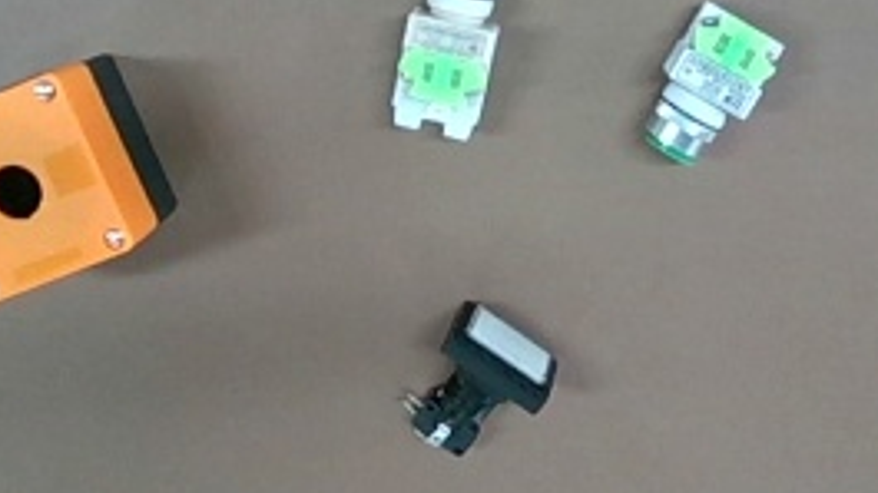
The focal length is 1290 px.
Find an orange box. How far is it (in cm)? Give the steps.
Location: (44, 180)
Edge pixels: (3, 90), (78, 270)
Apparent size = √((78 - 3)² + (270 - 90)²) = 195 px
Actual size ≈ 7.7 cm
Depth = focal length · actual size / apparent size = 1290 · 7.7 / 195 = 50.9 cm
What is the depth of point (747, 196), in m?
0.561
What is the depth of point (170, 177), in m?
0.567
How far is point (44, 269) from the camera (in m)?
0.508
